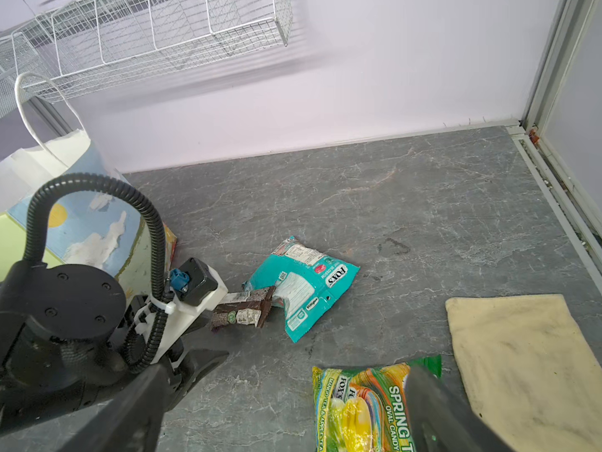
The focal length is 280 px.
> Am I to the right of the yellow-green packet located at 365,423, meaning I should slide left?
no
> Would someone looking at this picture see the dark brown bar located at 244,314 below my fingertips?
No.
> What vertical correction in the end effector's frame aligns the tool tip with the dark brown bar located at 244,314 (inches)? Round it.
It's 8 inches down in the gripper's frame.
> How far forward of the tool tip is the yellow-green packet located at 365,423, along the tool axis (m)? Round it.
Around 0.11 meters forward.
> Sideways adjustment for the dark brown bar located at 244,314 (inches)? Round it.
2 inches left, approximately.
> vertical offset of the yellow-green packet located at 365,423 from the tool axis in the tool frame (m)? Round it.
It's 0.22 meters down in the gripper's frame.
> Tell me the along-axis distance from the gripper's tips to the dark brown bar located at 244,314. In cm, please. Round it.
24 centimeters forward.
